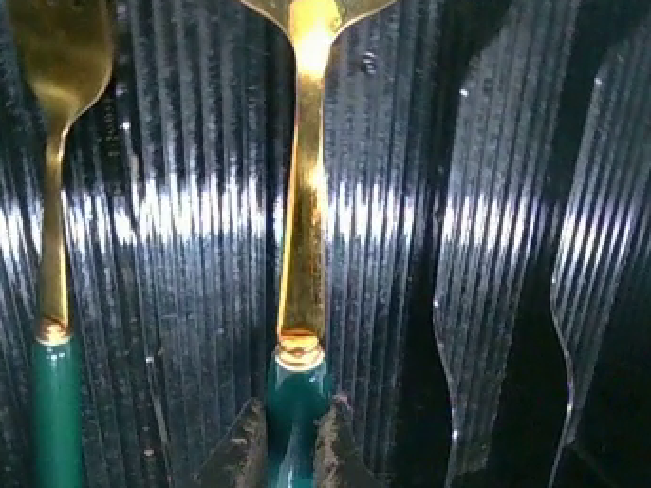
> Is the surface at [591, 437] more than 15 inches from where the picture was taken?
no
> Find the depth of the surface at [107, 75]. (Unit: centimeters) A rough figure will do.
That's 15 centimeters.
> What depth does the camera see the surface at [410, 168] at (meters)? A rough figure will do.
It's about 0.21 meters away.
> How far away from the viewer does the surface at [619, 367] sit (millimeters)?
It's 268 millimeters away.
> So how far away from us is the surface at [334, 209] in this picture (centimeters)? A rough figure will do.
Its depth is about 21 centimeters.
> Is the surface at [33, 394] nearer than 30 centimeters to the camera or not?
yes
